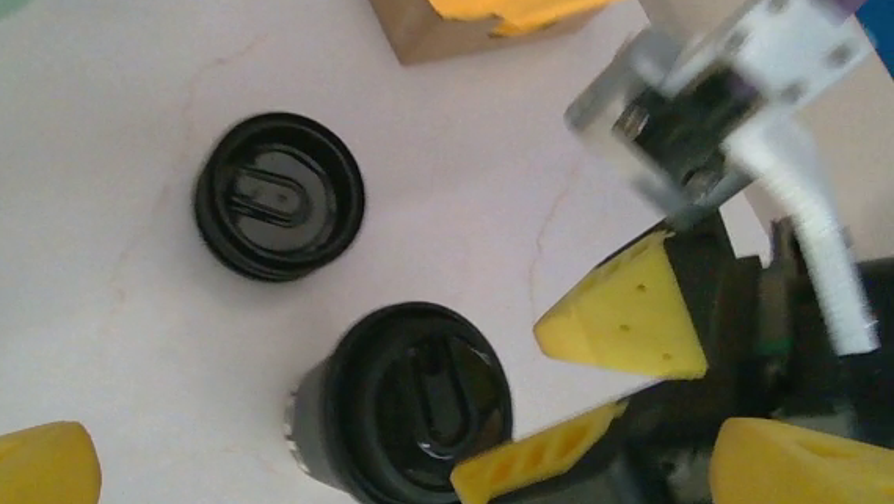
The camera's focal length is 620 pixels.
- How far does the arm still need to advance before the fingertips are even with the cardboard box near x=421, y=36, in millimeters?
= 375
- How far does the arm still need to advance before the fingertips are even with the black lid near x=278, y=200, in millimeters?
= 244
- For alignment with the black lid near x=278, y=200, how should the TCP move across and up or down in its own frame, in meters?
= 0.067 left, 0.065 down
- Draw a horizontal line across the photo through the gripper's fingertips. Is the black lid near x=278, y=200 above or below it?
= above
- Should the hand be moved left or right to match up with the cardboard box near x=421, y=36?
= right
